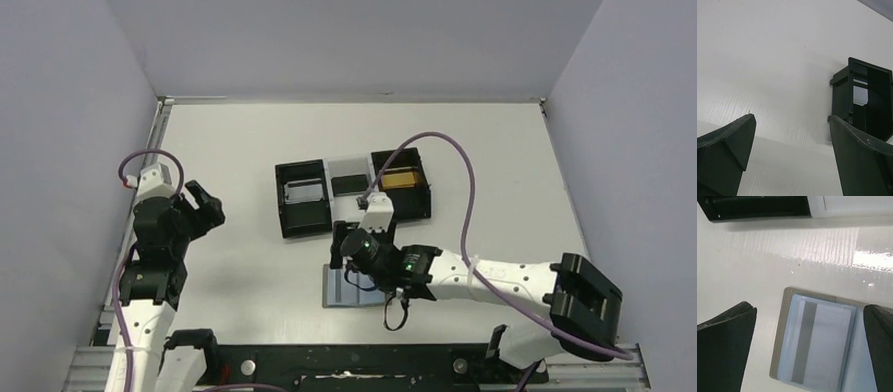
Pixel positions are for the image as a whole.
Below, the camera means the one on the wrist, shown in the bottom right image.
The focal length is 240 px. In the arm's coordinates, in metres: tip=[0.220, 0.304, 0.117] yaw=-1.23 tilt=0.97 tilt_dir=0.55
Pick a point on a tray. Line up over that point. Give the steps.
Tray: at (875, 198)
Spot straight below the gripper: (837, 304)
Gap right in the image ≈ 0.039 m
Gap up in the image ≈ 0.096 m
Image right, in the arm's axes = (cos(yaw), sin(yaw)) = (cos(-1.23), sin(-1.23)) = (0.334, -0.942)
Image up, in the arm's axes = (-sin(yaw), cos(yaw)) = (0.942, 0.334)
Move = gap right · image right + gap up · image up = 0.039 · (0.334, -0.942) + 0.096 · (0.942, 0.334) = (0.103, -0.005) m
Target = tip + move = (0.220, 0.304) + (0.103, -0.005) = (0.323, 0.299) m
Distance to move = √(0.103² + (-0.005)²) = 0.103 m
Lined up before the move (within 0.02 m)? 0.103 ≥ 0.02, so no
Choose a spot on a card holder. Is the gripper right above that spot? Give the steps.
Card holder: at (777, 345)
Spot straight below the gripper: (837, 304)
Gap right in the image ≈ -0.070 m
Gap up in the image ≈ -0.047 m
Image right, in the arm's axes = (cos(yaw), sin(yaw)) = (cos(-1.23), sin(-1.23)) = (0.334, -0.942)
Image up, in the arm's axes = (-sin(yaw), cos(yaw)) = (0.942, 0.334)
Move = gap right · image right + gap up · image up = -0.070 · (0.334, -0.942) + (-0.047) · (0.942, 0.334) = (-0.068, 0.050) m
Target = tip + move = (0.220, 0.304) + (-0.068, 0.050) = (0.152, 0.354) m
Distance to move = √((-0.068)² + 0.050²) = 0.084 m
Lined up (within 0.02 m)? 0.084 ≥ 0.02, so no
